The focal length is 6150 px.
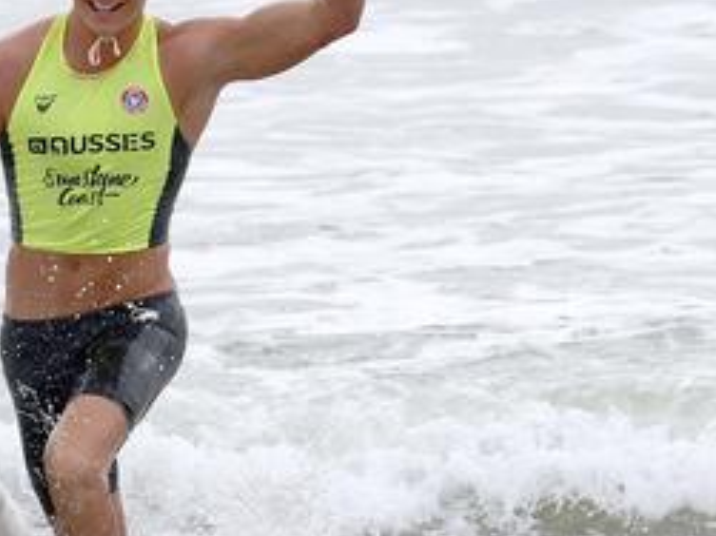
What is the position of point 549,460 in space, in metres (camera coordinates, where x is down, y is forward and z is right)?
(0.50, 15.84, 0.49)

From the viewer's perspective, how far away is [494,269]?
20.1 m

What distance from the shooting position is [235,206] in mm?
22201

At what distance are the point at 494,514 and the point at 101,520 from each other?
15.2 ft

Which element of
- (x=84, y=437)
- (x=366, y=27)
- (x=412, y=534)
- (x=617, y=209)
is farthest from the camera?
(x=366, y=27)

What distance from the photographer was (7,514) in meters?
12.3

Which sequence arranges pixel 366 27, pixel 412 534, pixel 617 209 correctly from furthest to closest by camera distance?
pixel 366 27
pixel 617 209
pixel 412 534

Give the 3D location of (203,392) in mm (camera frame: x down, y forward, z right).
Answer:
(352, 17420, -436)

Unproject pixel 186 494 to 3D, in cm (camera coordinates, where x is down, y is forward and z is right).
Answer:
(59, 1606, -45)

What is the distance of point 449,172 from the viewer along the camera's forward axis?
23252 millimetres

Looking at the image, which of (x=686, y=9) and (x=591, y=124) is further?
(x=686, y=9)

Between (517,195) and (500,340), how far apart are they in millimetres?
4063

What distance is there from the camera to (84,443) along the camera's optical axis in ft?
36.2

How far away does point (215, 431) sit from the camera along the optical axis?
1675 cm

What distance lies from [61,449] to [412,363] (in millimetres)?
6867

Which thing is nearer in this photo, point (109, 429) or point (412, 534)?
point (109, 429)

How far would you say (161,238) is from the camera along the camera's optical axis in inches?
460

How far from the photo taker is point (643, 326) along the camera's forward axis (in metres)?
18.4

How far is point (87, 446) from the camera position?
11.0 m

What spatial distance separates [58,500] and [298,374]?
672 cm

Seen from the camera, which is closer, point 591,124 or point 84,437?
point 84,437

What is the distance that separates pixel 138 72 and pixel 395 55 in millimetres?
16782

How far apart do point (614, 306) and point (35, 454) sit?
23.6 ft
